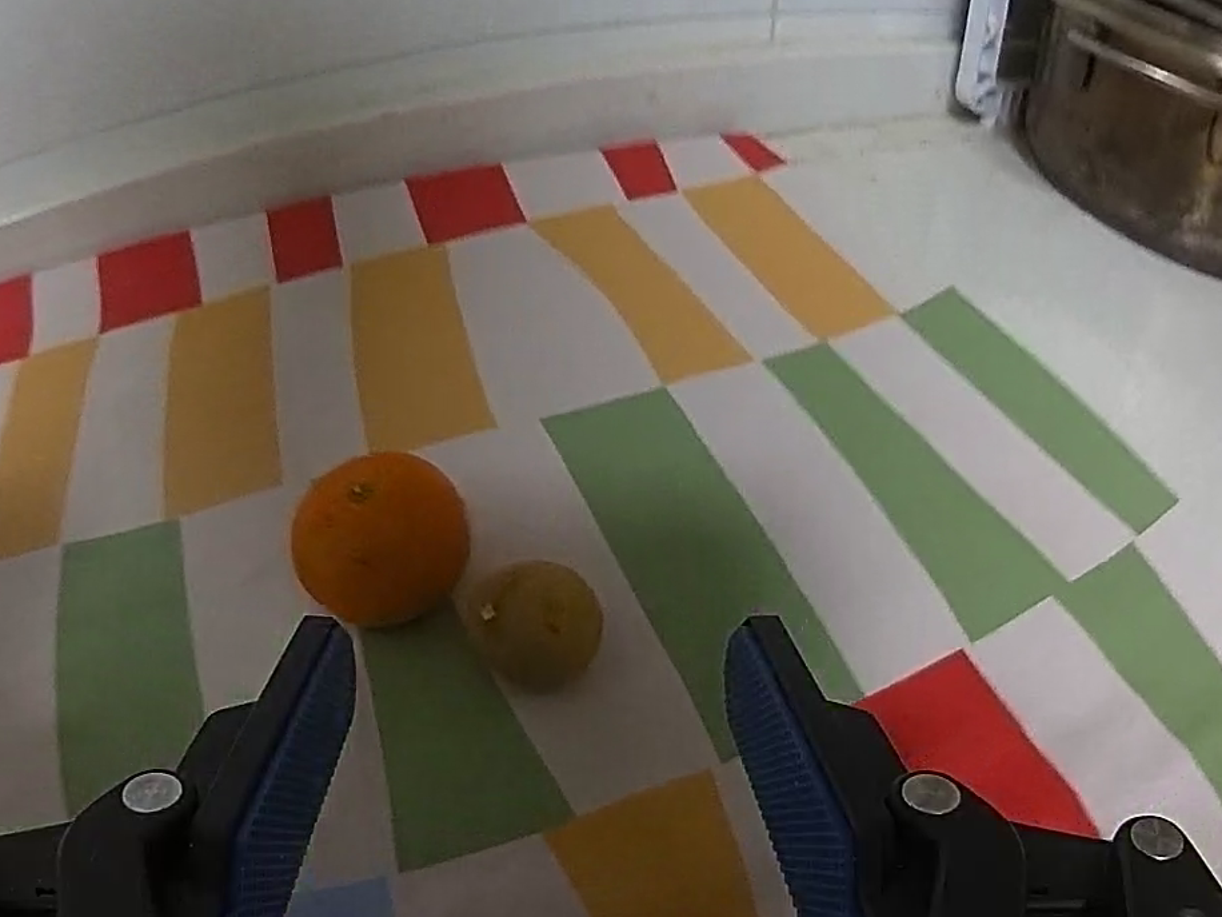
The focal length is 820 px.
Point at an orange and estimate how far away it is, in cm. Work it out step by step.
Position in the image: (382, 527)
Edges: (299, 580), (461, 499)
Size in pixels = sqrt((461 - 299)**2 + (580 - 499)**2) = 181 px
Actual size ~ 4.2 cm
Distance from the camera = focal length * actual size / size in pixels = 820 * 4.2 / 181 = 19.0 cm
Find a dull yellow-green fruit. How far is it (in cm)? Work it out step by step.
Position in the image: (530, 617)
Edges: (508, 566), (567, 683)
Size in pixels = sqrt((567 - 508)**2 + (683 - 566)**2) = 131 px
Actual size ~ 2.8 cm
Distance from the camera = focal length * actual size / size in pixels = 820 * 2.8 / 131 = 17.5 cm
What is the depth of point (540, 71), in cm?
34.1
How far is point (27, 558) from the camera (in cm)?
20.6
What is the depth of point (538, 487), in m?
0.22
